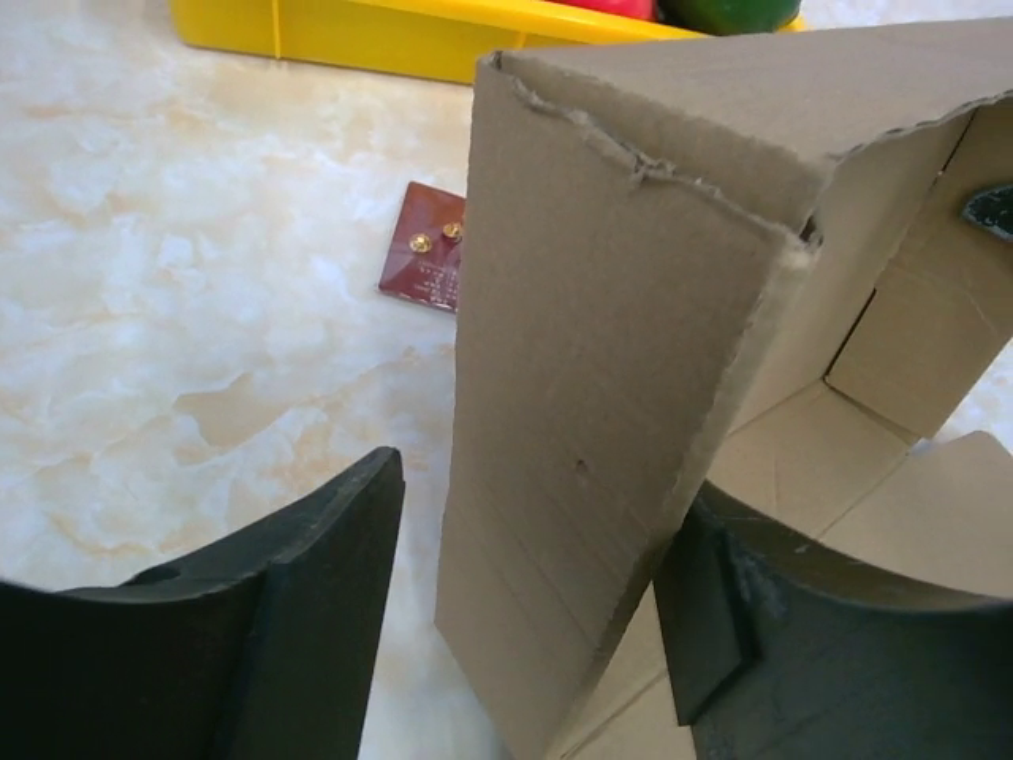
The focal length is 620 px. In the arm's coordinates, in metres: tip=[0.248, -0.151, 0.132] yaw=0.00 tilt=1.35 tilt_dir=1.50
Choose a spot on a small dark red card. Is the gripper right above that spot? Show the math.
Small dark red card: pixel (423, 257)
Where the gripper would land: (518, 460)
Error right in the picture ≈ -0.015 m
Error up in the picture ≈ 0.140 m
Picture right, in the arm's axes = (cos(yaw), sin(yaw)) = (cos(0.00), sin(0.00)) = (1.000, 0.000)
Picture up, in the arm's axes = (-sin(yaw), cos(yaw)) = (0.000, 1.000)
Move = error right × picture right + error up × picture up = -0.015 × (1.000, 0.000) + 0.140 × (0.000, 1.000) = (-0.015, 0.140) m
Goal = tip + move = (0.248, -0.151) + (-0.015, 0.140) = (0.233, -0.011) m
Distance to move = √((-0.015)² + 0.140²) = 0.141 m
Lined up (within 0.02 m)? 0.141 ≥ 0.02, so no
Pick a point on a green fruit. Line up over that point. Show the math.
Green fruit: pixel (705, 22)
Where the gripper would land: (518, 460)
Error right in the picture ≈ 0.121 m
Error up in the picture ≈ 0.283 m
Picture right, in the arm's axes = (cos(yaw), sin(yaw)) = (cos(0.00), sin(0.00)) = (1.000, 0.000)
Picture up, in the arm's axes = (-sin(yaw), cos(yaw)) = (0.000, 1.000)
Move = error right × picture right + error up × picture up = 0.121 × (1.000, 0.000) + 0.283 × (0.000, 1.000) = (0.121, 0.283) m
Goal = tip + move = (0.248, -0.151) + (0.121, 0.283) = (0.369, 0.132) m
Distance to move = √(0.121² + 0.283²) = 0.308 m
Lined up before moving (within 0.02 m)? 0.308 ≥ 0.02, so no
